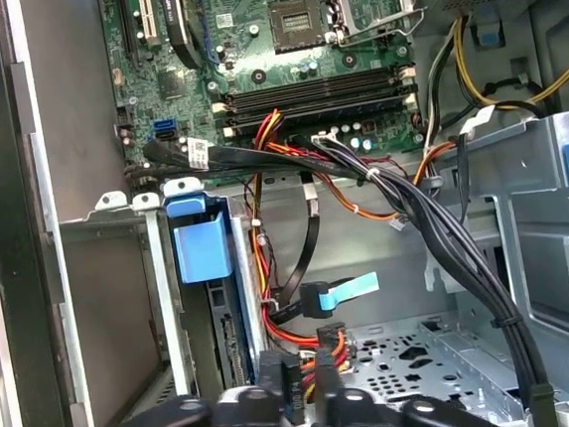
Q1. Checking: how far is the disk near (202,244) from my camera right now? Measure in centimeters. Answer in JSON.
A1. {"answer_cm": 18.0}

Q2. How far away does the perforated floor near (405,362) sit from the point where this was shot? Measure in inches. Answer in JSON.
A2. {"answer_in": 10.7}

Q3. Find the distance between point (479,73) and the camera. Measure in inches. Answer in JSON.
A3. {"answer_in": 13.0}

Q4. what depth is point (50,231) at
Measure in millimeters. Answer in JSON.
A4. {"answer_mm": 169}

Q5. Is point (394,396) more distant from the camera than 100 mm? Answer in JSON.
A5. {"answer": true}

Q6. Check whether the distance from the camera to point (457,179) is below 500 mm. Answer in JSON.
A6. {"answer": true}

